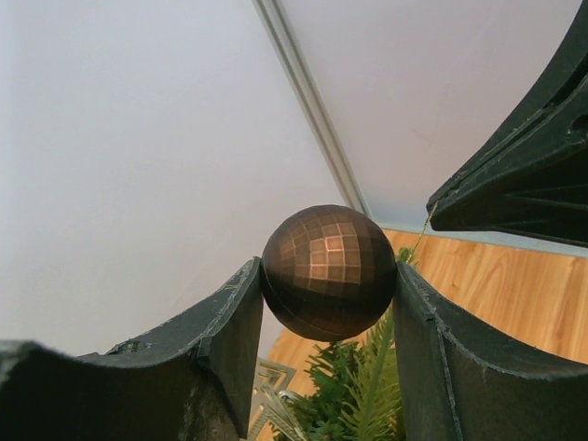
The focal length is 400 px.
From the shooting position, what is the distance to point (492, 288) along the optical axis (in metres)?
0.637

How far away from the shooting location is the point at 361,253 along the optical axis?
126 millimetres

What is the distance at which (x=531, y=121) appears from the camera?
0.132 m

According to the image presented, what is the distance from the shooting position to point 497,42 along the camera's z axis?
49.8cm

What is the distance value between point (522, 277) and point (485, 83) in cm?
31.7

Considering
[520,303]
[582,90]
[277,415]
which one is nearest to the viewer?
[582,90]

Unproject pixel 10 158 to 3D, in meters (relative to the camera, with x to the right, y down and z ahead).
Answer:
(-0.282, -0.062, 0.430)

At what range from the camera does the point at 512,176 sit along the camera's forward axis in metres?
0.137

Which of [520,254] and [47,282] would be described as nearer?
[47,282]

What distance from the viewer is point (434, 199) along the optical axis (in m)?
0.175

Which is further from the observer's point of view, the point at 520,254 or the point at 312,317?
the point at 520,254

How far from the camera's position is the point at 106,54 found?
1.593 feet

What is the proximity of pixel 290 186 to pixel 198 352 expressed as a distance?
67.8cm

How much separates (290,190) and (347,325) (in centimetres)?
62.9

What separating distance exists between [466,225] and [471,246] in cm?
60.0

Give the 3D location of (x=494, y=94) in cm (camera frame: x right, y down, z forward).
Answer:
(28.6, -18.0, 54.8)

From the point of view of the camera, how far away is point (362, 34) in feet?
1.965

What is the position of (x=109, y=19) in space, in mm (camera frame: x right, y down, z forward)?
(-211, -231, 483)

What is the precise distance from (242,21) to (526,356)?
65.5 centimetres

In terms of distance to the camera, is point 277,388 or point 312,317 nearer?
point 312,317

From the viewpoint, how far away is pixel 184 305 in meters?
0.603

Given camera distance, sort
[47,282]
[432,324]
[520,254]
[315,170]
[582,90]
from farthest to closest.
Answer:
1. [315,170]
2. [520,254]
3. [47,282]
4. [582,90]
5. [432,324]

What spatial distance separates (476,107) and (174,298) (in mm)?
522
